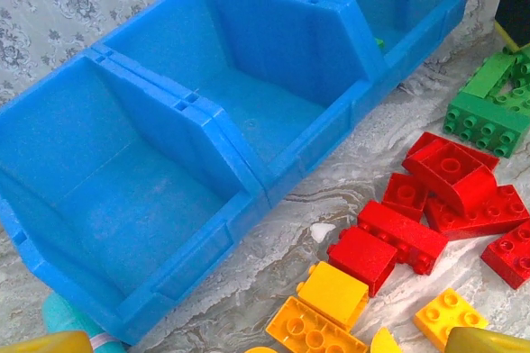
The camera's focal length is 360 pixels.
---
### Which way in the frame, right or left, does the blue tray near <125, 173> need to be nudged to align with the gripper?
right

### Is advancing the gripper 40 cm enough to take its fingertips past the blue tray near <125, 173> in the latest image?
Yep.

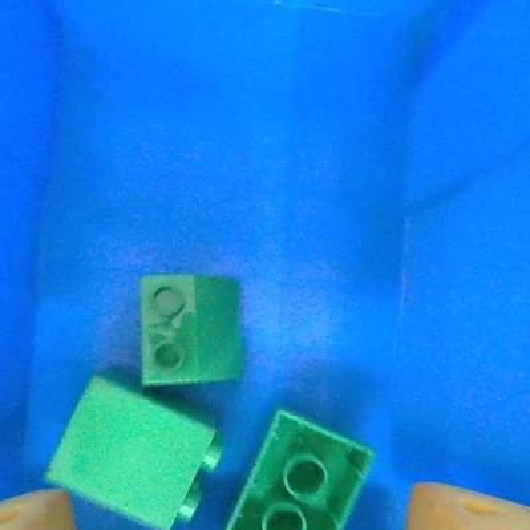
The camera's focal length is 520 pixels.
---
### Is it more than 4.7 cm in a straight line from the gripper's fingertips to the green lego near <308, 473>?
Yep.

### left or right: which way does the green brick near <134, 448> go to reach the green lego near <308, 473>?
right

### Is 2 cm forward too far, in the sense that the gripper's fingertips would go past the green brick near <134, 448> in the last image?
Nope.

